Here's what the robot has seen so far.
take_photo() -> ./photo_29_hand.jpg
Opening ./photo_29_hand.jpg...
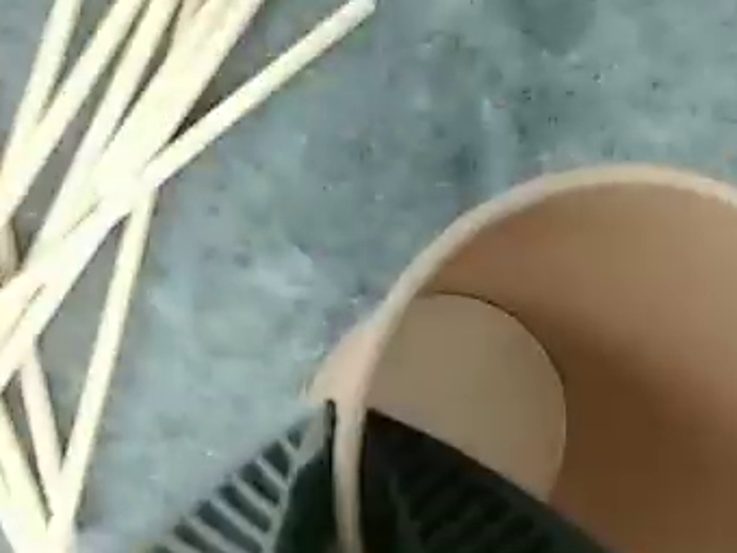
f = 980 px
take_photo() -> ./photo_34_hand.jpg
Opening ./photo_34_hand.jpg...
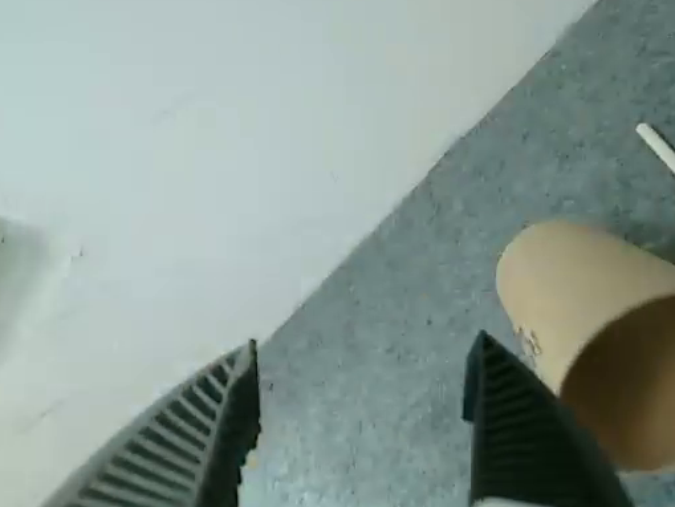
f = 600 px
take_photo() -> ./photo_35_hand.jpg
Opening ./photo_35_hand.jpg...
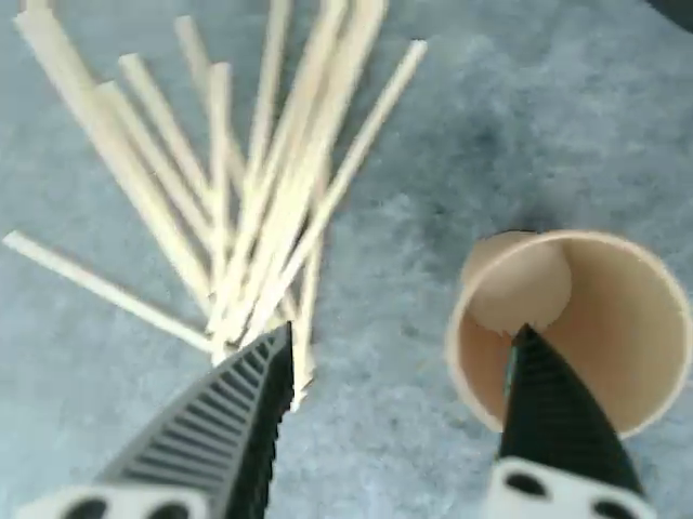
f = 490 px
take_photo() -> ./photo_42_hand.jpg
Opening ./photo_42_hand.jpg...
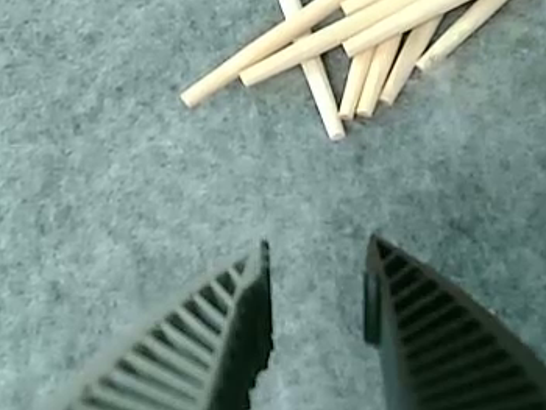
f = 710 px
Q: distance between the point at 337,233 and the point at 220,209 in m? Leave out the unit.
0.028
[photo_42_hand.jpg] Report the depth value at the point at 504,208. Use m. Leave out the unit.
0.137
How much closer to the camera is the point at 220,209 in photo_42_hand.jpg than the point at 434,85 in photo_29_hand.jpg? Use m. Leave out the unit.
0.051
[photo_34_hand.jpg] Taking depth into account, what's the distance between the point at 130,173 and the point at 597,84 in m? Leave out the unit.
0.301
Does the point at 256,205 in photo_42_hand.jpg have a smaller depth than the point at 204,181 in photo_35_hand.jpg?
Yep.
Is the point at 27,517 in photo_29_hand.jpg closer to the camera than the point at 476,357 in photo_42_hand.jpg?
Nope.
